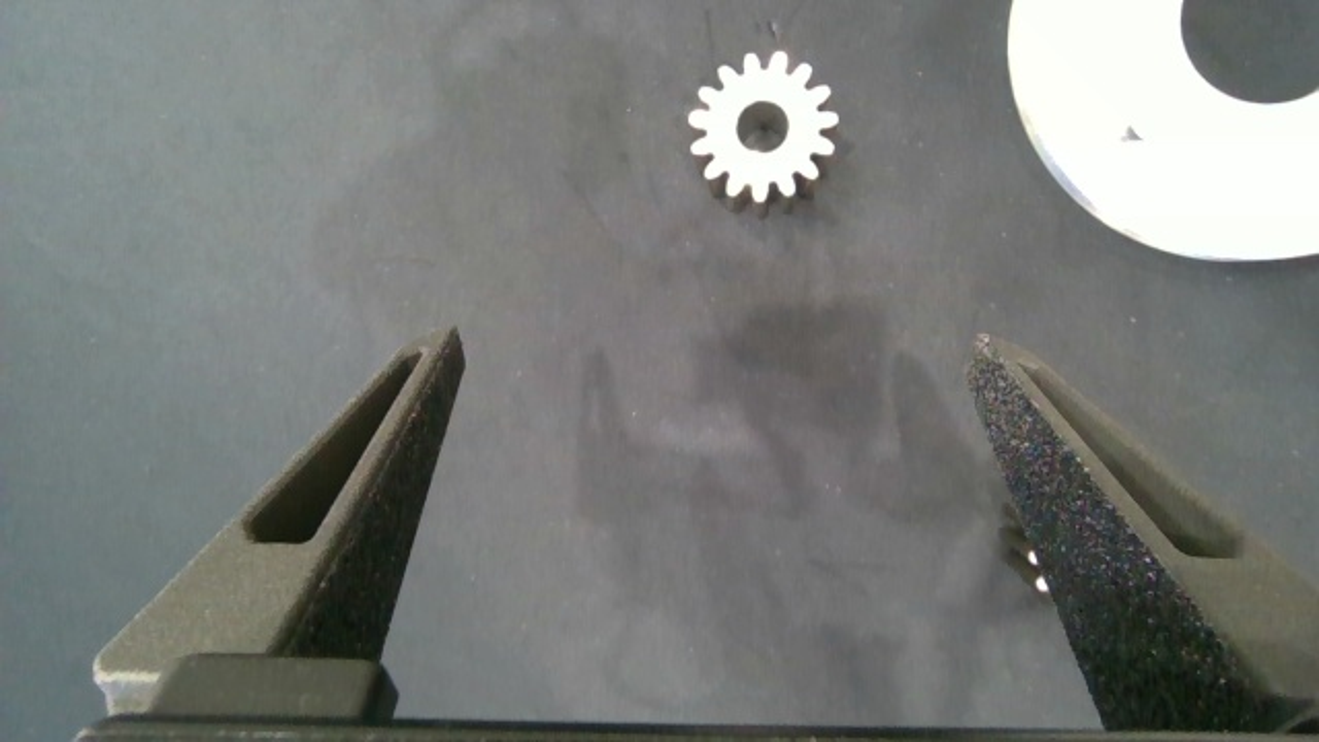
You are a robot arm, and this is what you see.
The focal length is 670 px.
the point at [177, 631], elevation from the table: 166 mm
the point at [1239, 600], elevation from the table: 147 mm
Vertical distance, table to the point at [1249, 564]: 141 mm
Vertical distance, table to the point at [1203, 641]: 150 mm
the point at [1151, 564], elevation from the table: 142 mm
